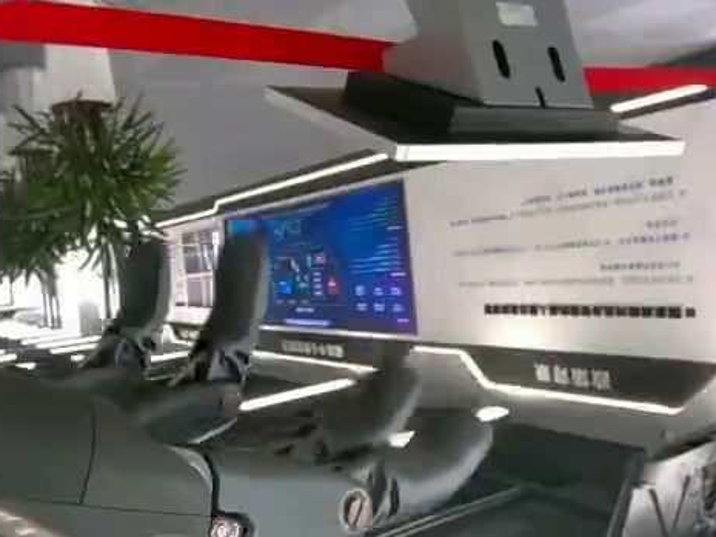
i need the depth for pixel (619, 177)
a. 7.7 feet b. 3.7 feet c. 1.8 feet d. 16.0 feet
d

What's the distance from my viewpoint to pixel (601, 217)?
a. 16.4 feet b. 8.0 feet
a

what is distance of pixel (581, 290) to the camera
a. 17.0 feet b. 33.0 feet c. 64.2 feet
a

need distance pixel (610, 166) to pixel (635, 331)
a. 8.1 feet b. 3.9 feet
b

